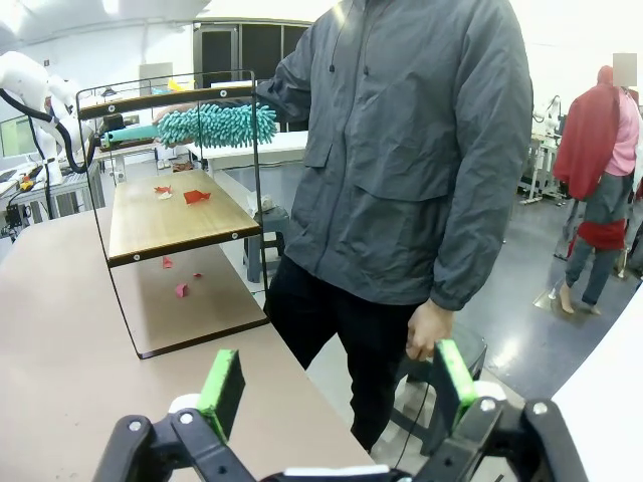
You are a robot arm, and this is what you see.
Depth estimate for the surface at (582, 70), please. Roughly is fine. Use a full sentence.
The z-distance from the camera to the surface at (582, 70) is 4.2 metres.
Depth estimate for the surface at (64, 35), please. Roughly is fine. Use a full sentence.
The z-distance from the camera to the surface at (64, 35) is 4.3 metres.
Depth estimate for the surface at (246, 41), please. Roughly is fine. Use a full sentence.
The z-distance from the camera to the surface at (246, 41) is 6.7 metres.
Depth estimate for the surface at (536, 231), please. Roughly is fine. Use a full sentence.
The z-distance from the camera to the surface at (536, 231) is 3.1 metres.
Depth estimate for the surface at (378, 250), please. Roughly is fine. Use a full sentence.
The z-distance from the camera to the surface at (378, 250) is 0.6 metres.
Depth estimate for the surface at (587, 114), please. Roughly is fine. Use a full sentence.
The z-distance from the camera to the surface at (587, 114) is 1.5 metres.
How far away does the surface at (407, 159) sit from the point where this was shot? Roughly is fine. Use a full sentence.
In camera coordinates, the surface at (407, 159) has a depth of 0.5 metres.
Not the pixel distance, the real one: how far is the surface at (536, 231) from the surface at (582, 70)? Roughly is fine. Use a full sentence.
Measured in 3D, the distance from the surface at (536, 231) to the surface at (582, 70) is 3.6 metres.
